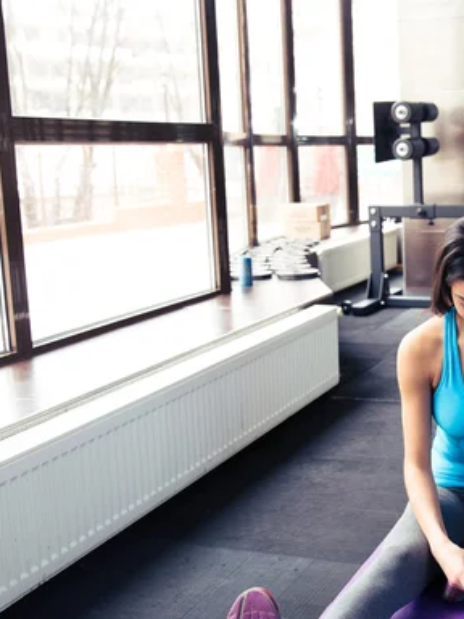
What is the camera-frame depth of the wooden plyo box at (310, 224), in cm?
667.6
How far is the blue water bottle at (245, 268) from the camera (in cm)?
448.4
